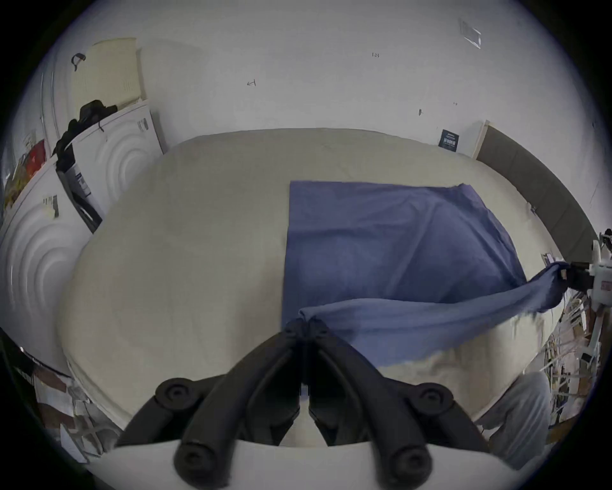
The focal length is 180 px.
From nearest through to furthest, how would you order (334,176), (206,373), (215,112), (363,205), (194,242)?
(206,373)
(194,242)
(363,205)
(334,176)
(215,112)

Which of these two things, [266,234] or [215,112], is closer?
[266,234]

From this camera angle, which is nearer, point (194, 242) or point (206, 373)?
point (206, 373)

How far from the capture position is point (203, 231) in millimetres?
301

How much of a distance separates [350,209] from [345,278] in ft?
0.499

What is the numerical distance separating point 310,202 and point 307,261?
0.140 metres

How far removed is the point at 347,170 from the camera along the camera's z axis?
0.458m

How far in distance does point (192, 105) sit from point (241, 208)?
3.141ft

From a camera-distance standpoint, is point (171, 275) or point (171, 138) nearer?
point (171, 275)

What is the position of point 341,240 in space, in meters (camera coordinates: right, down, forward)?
(0.056, -0.008, 0.291)

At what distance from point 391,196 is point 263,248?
299 millimetres

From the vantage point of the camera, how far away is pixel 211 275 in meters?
0.244

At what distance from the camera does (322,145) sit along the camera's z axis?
598 millimetres

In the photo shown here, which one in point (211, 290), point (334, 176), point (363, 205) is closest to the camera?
point (211, 290)

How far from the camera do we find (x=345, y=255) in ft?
0.898

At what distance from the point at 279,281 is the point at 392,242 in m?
0.199

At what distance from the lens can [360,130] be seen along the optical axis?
85.6 cm

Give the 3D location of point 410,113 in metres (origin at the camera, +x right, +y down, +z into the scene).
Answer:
(0.619, -0.786, 0.770)

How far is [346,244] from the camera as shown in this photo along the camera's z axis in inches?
11.27

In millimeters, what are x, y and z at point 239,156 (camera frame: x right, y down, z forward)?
(-223, -297, 532)

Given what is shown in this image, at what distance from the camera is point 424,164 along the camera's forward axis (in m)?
0.557

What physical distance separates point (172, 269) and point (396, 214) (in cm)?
42.7

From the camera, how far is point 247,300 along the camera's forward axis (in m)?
0.224
